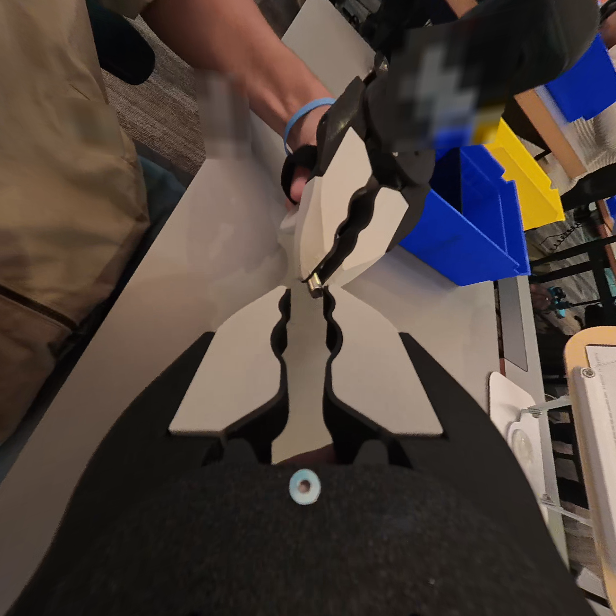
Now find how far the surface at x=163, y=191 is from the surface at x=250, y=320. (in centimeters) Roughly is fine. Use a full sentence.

From the surface at x=250, y=320 to the surface at x=163, y=191 it is 39 centimeters.

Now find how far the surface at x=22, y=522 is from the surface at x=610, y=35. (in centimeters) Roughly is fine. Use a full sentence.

From the surface at x=610, y=35 to the surface at x=22, y=522 it is 149 centimeters.

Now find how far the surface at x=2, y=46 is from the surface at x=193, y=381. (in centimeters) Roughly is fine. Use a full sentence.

From the surface at x=193, y=381 to the surface at x=2, y=46 it is 24 centimeters.

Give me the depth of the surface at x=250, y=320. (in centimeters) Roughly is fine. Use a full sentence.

The surface at x=250, y=320 appears at a camera distance of 10 centimeters.

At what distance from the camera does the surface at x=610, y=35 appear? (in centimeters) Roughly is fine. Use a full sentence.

From the lens, the surface at x=610, y=35 is about 74 centimeters away.

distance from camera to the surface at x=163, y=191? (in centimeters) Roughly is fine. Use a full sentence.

The range from the camera to the surface at x=163, y=191 is 38 centimeters.

